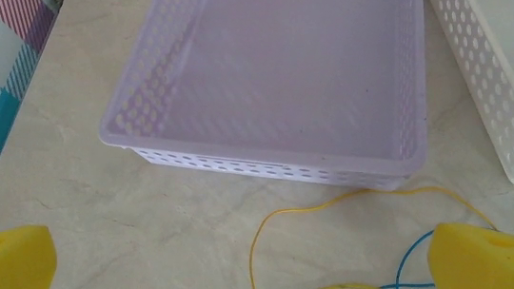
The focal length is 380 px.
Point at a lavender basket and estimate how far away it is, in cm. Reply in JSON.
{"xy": [263, 154], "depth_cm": 26.8}
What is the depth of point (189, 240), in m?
0.33
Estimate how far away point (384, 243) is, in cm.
29.2
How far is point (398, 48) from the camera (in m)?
0.37
